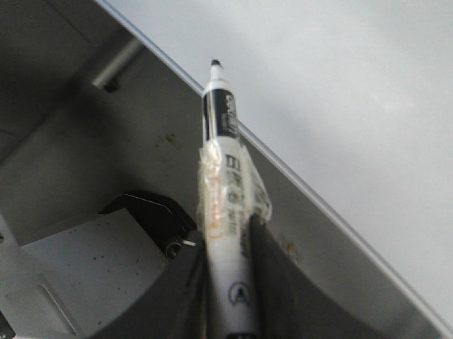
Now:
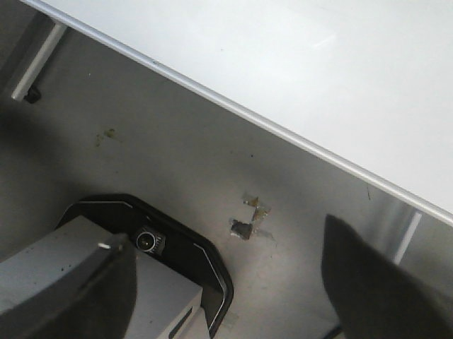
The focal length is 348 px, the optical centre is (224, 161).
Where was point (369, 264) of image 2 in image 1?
on the gripper
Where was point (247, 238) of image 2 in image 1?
hidden
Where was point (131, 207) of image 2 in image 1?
[170, 213]
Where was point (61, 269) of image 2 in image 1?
[94, 258]
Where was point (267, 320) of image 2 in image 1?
out of view
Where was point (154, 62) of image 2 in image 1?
hidden
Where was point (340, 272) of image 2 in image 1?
on the gripper
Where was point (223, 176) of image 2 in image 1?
hidden
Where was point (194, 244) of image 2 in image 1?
hidden
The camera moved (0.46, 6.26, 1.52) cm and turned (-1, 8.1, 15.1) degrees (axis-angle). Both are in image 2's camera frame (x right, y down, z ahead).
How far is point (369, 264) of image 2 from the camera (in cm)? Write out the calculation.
Same point in image 1: it moves with the camera, so can't triangulate
Depth ≈ 8.7 cm
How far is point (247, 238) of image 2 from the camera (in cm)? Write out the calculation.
Same point in image 1: hidden, so can't triangulate
Depth ≈ 106.8 cm
